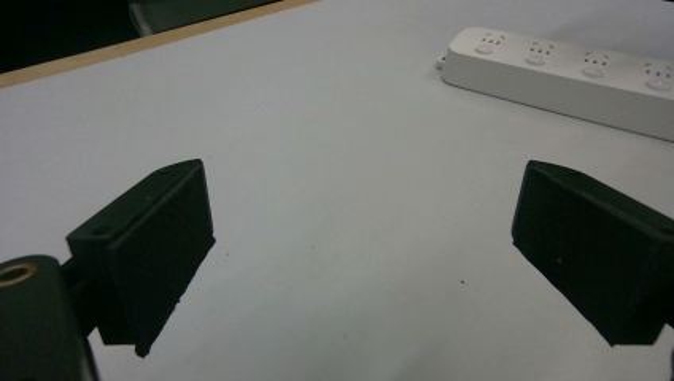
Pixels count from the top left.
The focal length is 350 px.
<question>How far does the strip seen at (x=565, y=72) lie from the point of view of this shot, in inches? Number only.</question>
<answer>10.9</answer>
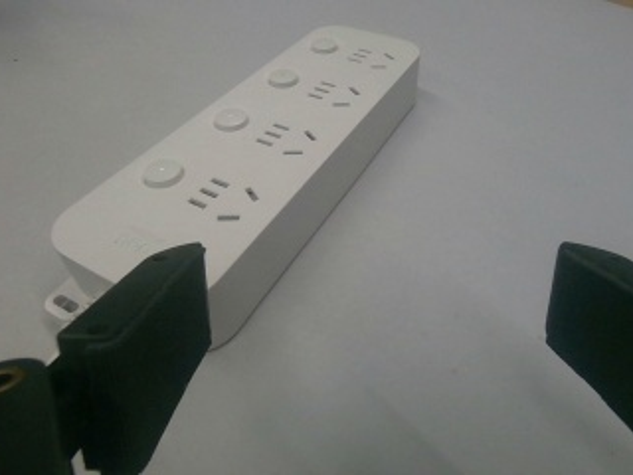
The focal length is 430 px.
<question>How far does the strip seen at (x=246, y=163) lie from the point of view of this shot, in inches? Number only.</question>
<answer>6.7</answer>
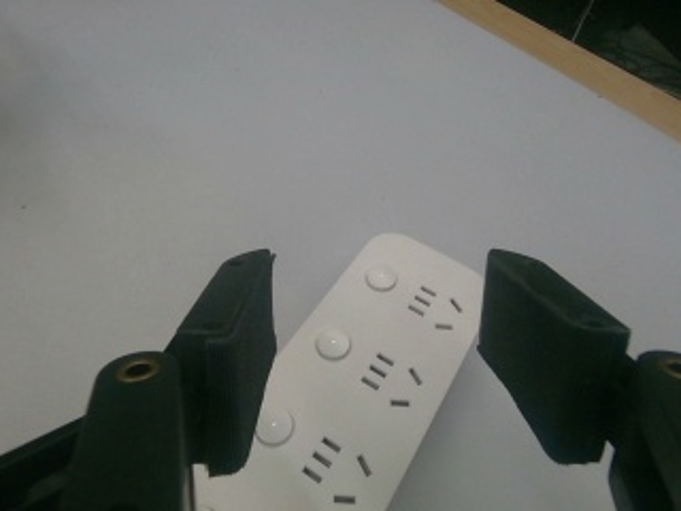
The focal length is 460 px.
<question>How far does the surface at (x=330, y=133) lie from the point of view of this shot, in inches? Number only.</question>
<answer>13.4</answer>
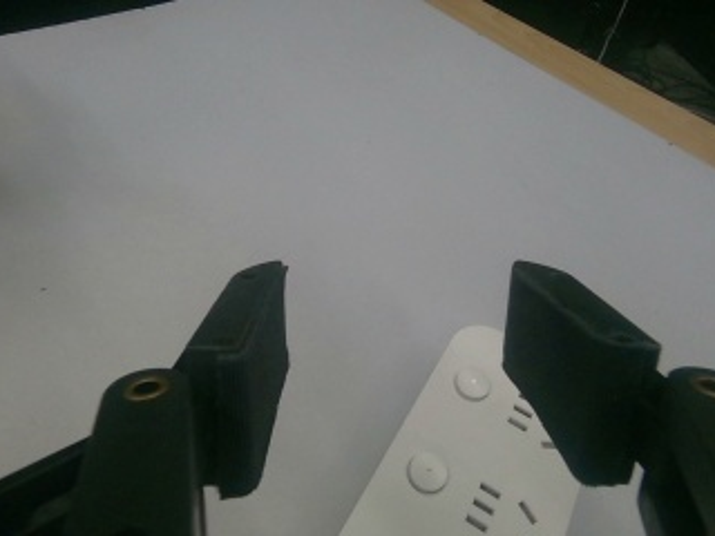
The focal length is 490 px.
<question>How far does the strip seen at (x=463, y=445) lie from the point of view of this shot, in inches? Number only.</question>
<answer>7.4</answer>
